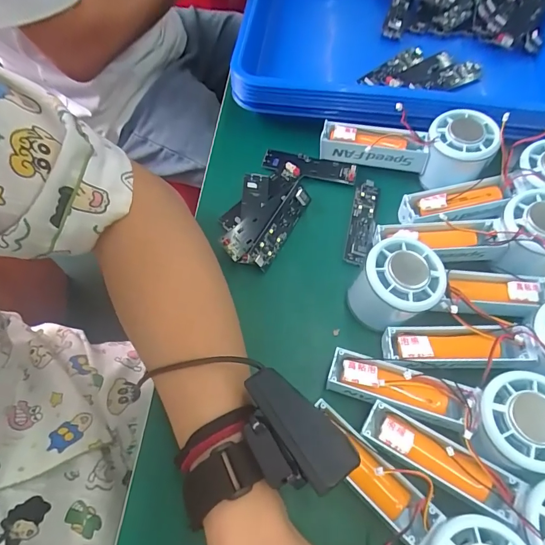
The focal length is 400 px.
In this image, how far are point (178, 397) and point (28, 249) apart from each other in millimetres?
131

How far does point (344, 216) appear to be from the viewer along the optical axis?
1.173ft

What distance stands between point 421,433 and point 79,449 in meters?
0.323

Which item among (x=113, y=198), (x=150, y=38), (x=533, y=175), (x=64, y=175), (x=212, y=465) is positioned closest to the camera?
(x=212, y=465)

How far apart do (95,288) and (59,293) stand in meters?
0.118

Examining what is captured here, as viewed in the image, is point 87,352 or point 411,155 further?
point 87,352

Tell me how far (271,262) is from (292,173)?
0.305ft

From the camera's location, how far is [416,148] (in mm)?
359

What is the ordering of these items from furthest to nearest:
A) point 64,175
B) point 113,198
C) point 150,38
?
point 150,38
point 113,198
point 64,175

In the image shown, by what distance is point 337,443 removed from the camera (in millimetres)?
212

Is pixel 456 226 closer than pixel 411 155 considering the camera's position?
Yes

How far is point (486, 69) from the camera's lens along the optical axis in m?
0.418

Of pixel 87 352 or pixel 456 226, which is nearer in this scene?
pixel 456 226

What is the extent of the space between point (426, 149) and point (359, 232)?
0.305 ft

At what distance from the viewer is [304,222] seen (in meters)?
0.360

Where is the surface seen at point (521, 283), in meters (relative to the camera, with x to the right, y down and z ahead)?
(0.191, 0.008, 0.304)

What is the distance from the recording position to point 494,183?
0.346 m

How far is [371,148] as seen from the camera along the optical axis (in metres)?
0.356

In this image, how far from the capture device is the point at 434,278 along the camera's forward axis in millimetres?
279

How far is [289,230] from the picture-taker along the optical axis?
0.354 metres

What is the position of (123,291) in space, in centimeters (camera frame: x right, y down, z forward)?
(-10.5, 1.3, 27.7)

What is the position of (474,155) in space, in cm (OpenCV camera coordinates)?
(16.7, -9.7, 32.9)

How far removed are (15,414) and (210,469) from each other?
0.290 m
